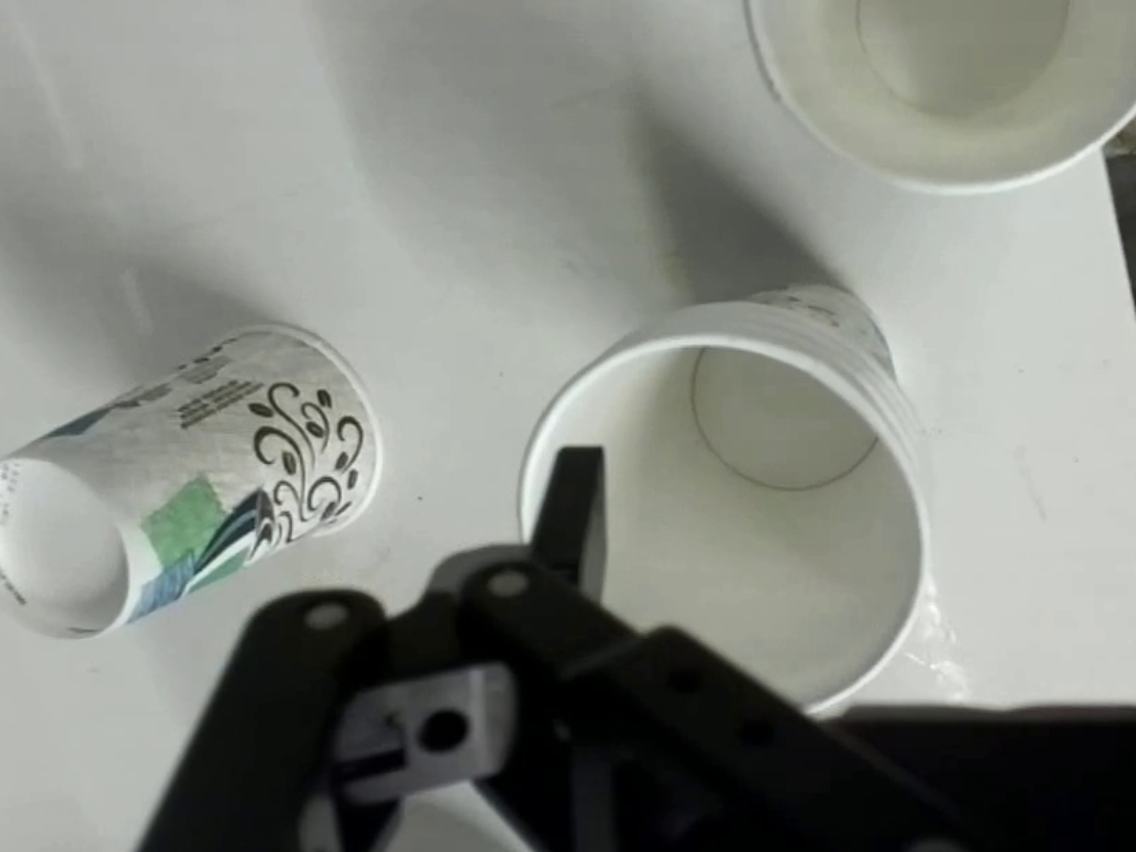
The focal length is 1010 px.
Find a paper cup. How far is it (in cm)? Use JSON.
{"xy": [219, 465], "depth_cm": 32.4}
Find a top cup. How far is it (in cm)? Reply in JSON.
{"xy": [972, 18], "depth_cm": 30.0}
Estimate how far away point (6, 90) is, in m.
0.392
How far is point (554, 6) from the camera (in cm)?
33.3
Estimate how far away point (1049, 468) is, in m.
0.336
